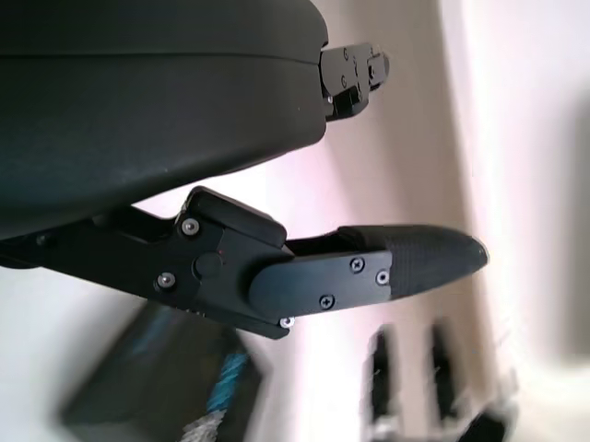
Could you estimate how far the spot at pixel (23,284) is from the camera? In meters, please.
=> It's roughly 0.141 m from the lens.
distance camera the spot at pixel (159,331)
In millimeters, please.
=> 178 mm from the camera.
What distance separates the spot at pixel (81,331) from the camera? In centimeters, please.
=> Estimated at 15.9 cm.
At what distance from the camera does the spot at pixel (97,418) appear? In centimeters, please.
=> It's 14.4 cm away.
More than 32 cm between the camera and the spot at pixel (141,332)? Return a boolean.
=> False
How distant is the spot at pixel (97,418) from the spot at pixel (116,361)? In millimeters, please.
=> I get 26 mm.
